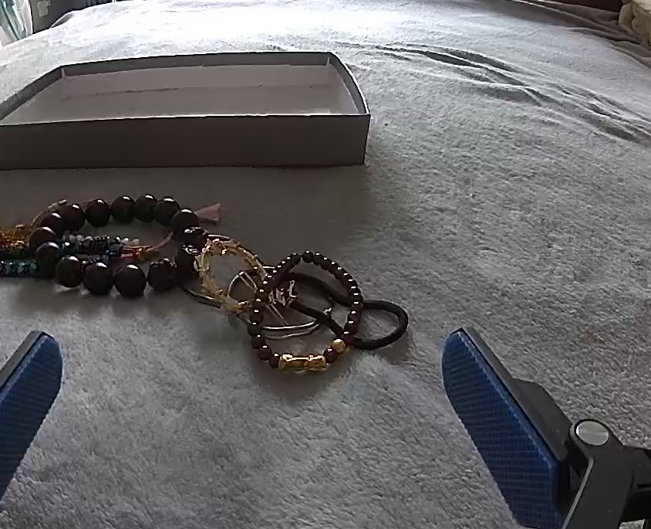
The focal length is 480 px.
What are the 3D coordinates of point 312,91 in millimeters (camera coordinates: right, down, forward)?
(-10, -166, 439)

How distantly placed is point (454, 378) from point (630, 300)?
0.512 ft

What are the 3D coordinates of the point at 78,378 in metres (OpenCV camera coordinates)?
(-0.085, 0.043, 0.148)

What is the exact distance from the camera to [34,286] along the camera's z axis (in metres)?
0.193

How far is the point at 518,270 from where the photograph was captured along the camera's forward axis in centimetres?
22.6

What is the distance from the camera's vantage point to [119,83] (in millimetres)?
433

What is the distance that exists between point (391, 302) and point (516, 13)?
103.8cm

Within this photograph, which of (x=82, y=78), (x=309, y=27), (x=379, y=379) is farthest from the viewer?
(x=309, y=27)

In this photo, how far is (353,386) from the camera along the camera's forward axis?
0.170 m

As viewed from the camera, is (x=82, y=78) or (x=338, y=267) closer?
(x=338, y=267)

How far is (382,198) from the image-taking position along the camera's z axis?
10.96 inches

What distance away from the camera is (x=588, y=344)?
0.611 ft

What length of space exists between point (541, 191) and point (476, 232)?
0.267 feet

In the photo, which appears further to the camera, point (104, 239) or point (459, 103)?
point (459, 103)

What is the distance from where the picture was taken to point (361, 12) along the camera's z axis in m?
0.867

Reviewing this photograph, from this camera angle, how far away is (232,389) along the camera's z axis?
163mm

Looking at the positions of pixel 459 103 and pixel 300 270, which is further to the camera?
pixel 459 103

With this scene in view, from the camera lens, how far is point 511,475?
0.270 ft

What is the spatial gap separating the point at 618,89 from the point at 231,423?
0.712 meters

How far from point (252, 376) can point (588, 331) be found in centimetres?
14.9

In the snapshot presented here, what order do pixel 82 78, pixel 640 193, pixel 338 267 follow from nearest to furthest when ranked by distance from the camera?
pixel 338 267 → pixel 640 193 → pixel 82 78

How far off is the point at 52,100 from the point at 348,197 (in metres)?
0.334

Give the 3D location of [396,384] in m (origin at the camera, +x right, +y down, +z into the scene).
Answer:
(0.026, 0.044, 0.169)
